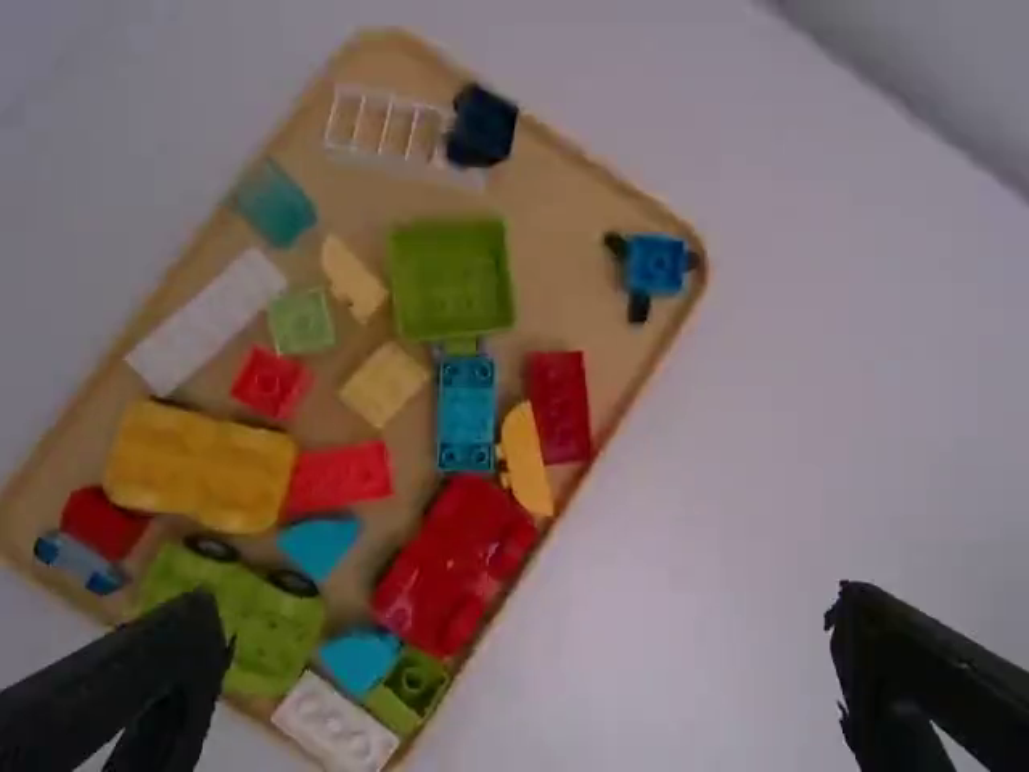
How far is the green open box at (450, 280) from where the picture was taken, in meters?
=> 0.350 m.
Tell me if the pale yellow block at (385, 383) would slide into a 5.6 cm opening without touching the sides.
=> Yes.
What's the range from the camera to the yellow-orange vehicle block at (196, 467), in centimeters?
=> 33.6 cm.
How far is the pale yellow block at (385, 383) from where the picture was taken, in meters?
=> 0.356 m.
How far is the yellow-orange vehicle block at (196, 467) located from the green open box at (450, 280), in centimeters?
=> 17.0 cm.
